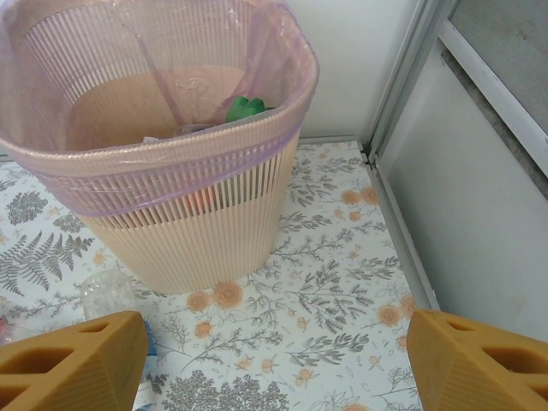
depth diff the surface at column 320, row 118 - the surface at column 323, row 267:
16.1 cm
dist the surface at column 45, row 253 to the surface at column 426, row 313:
54.4 cm
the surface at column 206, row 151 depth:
22.2 cm
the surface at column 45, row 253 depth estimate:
48.3 cm
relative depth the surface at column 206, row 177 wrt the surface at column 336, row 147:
-38.9 cm
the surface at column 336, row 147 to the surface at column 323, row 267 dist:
24.9 cm
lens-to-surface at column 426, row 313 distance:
8.6 cm
